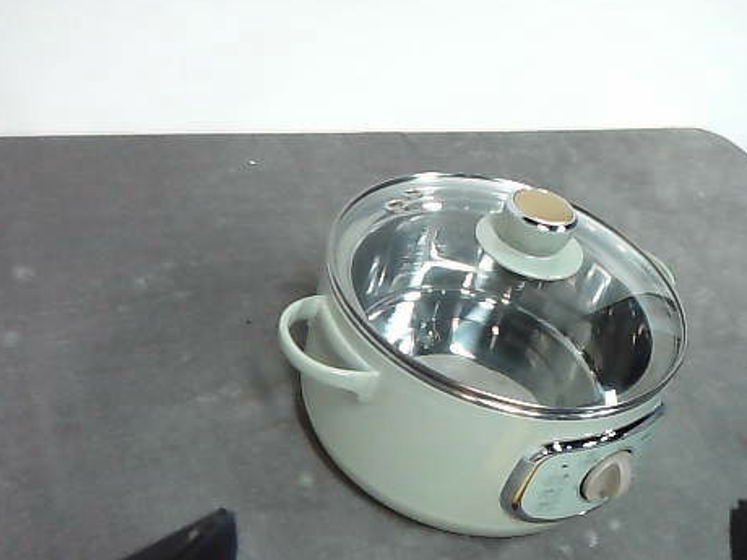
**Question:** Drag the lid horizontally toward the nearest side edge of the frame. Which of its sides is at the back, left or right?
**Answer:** Left.

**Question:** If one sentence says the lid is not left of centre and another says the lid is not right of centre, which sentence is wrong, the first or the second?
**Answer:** The second.

